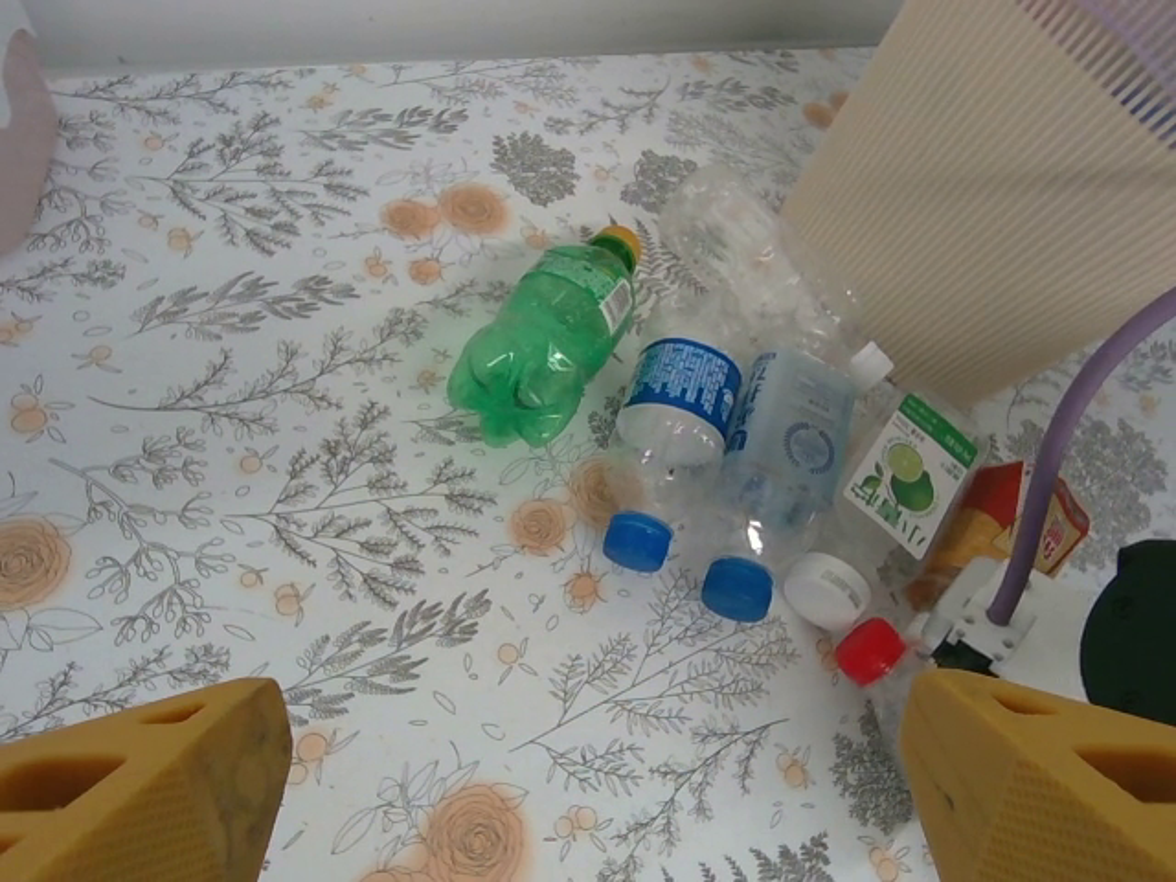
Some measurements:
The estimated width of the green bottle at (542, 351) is 57mm.
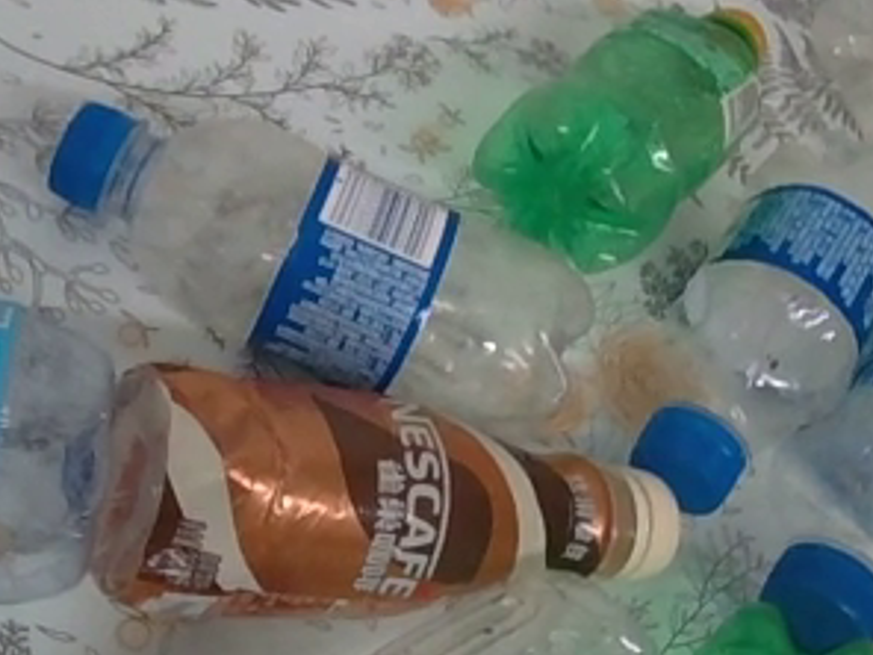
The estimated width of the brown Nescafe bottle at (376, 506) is 48mm.
